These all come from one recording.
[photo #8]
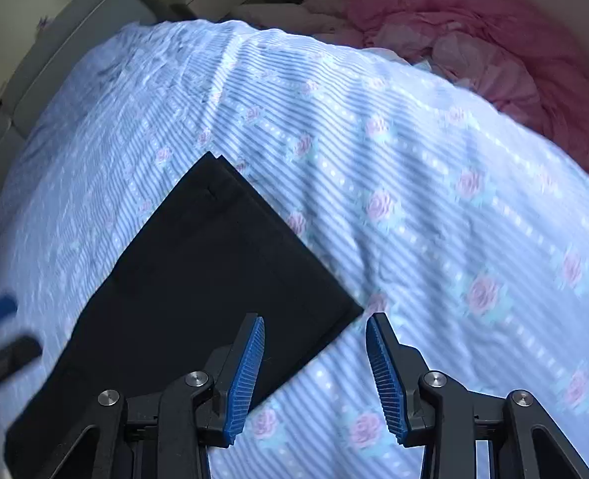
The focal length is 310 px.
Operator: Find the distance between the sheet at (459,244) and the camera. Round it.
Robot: approx. 16 cm
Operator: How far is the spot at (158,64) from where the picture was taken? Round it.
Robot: approx. 54 cm
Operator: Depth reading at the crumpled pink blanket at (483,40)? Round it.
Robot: approx. 55 cm
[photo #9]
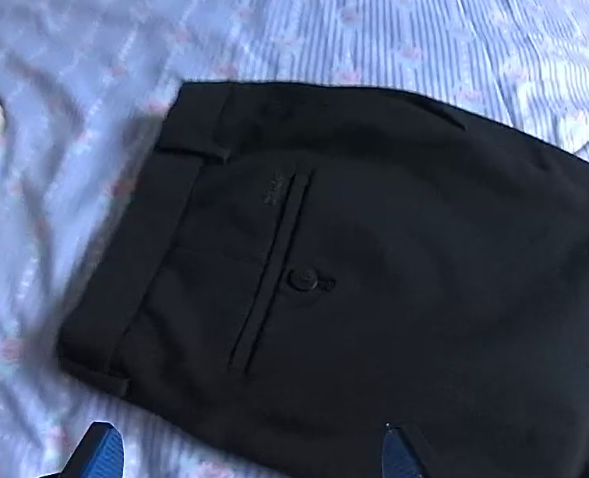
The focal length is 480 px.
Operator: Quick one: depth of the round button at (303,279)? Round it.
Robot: approx. 27 cm
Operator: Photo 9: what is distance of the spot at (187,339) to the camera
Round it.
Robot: approx. 26 cm
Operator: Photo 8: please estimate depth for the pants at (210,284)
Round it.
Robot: approx. 23 cm
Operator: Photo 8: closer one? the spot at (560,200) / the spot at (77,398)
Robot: the spot at (560,200)
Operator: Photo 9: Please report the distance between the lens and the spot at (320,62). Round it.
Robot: approx. 39 cm
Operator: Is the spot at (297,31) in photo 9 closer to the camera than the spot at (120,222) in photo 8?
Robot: no
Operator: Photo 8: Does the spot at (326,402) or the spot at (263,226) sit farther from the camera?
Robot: the spot at (263,226)
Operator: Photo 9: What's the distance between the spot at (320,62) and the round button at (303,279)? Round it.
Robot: approx. 21 cm
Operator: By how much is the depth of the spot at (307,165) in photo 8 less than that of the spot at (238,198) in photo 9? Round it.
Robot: 7 cm
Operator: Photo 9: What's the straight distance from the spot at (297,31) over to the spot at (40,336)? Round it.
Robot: approx. 33 cm
